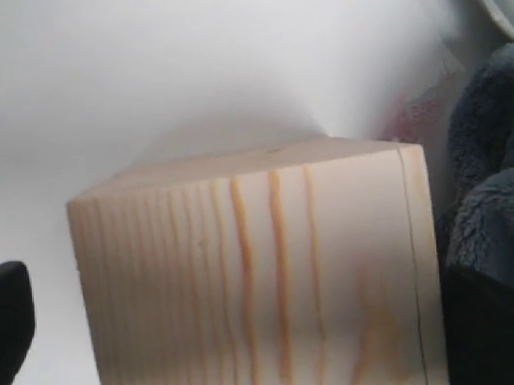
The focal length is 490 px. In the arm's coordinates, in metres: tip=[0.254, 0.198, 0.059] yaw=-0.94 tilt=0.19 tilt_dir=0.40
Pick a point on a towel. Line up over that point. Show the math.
Towel: pixel (493, 231)
Where the gripper would land: (235, 324)
Error right in the picture ~ 0.082 m
Error up in the picture ~ 0.016 m
Picture right, in the arm's axes = (cos(yaw), sin(yaw)) = (cos(-0.94), sin(-0.94)) = (0.590, -0.808)
Picture up, in the arm's axes = (-sin(yaw), cos(yaw)) = (0.808, 0.590)
Move = error right * picture right + error up * picture up = 0.082 * (0.590, -0.808) + 0.016 * (0.808, 0.590) = (0.061, -0.057) m
Goal = tip + move = (0.254, 0.198) + (0.061, -0.057) = (0.315, 0.141) m
Length of the move = sqrt(0.061**2 + (-0.057)**2) = 0.083 m
Already lined up (within 0.02 m)? 0.083 >= 0.02, so no
